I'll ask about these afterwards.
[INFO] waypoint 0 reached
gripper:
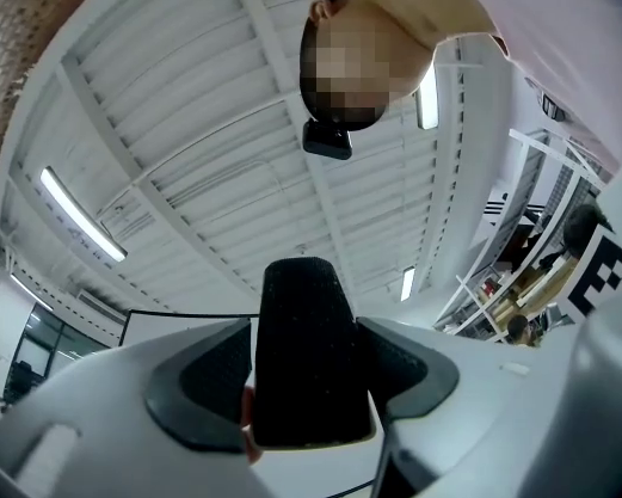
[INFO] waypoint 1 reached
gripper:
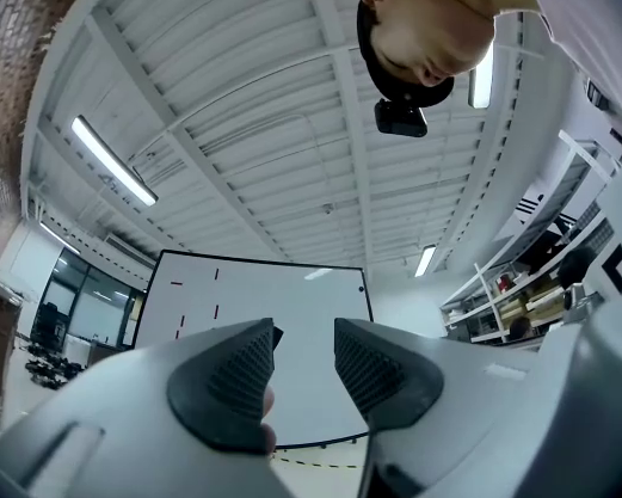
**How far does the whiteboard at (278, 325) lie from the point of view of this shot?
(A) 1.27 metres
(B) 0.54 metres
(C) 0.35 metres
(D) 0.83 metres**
D

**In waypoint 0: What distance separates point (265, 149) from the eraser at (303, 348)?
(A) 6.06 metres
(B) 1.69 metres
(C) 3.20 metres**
B

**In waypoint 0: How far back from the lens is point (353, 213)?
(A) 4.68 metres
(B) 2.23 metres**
B

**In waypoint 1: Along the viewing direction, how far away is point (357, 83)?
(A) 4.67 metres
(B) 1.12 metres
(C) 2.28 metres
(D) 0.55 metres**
B

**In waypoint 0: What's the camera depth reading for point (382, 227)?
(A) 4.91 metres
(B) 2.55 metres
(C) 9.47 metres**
B

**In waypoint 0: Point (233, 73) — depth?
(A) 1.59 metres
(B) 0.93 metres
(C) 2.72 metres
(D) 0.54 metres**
B

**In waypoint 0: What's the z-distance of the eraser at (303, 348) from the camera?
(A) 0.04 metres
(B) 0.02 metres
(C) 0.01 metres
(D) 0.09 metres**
D

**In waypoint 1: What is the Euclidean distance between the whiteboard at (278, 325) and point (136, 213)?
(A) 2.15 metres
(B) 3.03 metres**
B

